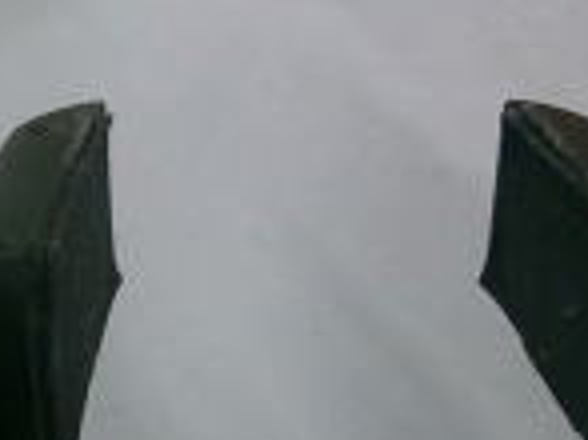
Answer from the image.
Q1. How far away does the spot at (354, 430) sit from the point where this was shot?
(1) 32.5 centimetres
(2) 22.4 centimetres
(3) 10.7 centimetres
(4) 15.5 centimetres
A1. 4

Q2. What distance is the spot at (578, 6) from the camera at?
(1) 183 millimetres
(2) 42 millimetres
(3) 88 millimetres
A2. 1

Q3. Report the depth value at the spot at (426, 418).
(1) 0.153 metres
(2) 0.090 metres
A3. 1

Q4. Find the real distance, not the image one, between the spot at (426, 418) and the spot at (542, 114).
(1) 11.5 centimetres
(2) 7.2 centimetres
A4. 2

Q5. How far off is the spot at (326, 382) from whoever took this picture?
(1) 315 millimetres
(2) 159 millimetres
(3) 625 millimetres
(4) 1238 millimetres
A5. 2

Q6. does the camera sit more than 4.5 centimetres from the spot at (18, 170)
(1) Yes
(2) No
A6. 1

